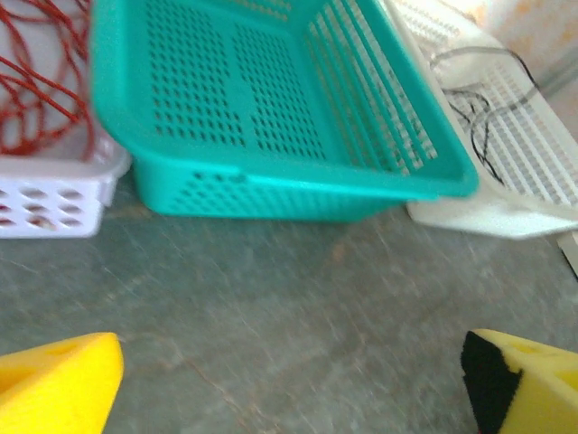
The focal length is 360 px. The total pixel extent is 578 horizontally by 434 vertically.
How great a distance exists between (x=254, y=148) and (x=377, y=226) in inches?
5.58

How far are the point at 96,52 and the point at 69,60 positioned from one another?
0.479 feet

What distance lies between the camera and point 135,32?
0.32 meters

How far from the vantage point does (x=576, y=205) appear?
41.9 centimetres

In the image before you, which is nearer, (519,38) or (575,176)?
(575,176)

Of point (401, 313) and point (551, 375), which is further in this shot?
point (401, 313)

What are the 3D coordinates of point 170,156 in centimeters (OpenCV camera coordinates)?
(-4.7, -2.5, 14.6)

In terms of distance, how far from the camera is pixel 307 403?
0.23 m

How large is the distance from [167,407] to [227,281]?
83 mm

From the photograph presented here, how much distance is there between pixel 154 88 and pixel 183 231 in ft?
0.45

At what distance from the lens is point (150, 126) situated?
0.907 feet

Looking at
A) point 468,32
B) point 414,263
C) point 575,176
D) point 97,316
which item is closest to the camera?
point 97,316

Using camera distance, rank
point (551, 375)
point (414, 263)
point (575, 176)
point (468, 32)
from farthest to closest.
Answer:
1. point (468, 32)
2. point (575, 176)
3. point (414, 263)
4. point (551, 375)

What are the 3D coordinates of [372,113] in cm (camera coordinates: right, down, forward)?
(8.5, -10.1, 34.4)

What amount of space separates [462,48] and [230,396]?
581mm

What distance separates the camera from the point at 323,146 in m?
0.37

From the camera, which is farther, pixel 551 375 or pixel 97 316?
pixel 97 316

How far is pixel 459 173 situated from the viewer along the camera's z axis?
26.7cm

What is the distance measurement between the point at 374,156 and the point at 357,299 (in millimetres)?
135

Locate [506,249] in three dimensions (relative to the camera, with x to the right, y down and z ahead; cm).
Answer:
(27.9, 3.9, 44.4)

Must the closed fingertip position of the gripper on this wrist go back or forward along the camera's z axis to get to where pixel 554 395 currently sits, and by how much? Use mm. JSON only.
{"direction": "back", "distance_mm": 32}

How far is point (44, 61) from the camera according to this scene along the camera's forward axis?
0.856 ft

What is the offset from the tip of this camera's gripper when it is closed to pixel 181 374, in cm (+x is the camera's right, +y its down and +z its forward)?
(-6.0, 5.5, 10.9)

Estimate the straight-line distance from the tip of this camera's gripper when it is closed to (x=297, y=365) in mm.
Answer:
158

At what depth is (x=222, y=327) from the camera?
0.746ft

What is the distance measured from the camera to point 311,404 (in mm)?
229

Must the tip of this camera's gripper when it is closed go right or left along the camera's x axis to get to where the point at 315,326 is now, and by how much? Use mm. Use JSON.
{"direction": "right", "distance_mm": 21}
